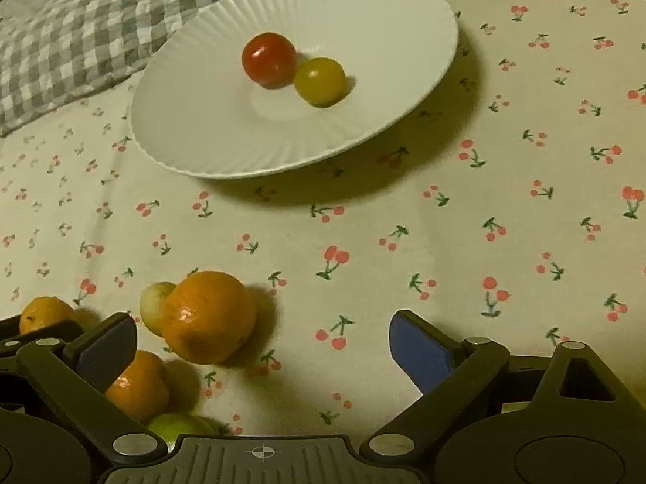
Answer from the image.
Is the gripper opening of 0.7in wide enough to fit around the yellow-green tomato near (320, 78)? No.
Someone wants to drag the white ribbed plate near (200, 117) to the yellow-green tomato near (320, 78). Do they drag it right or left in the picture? Right.
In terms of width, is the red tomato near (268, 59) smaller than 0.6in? No.
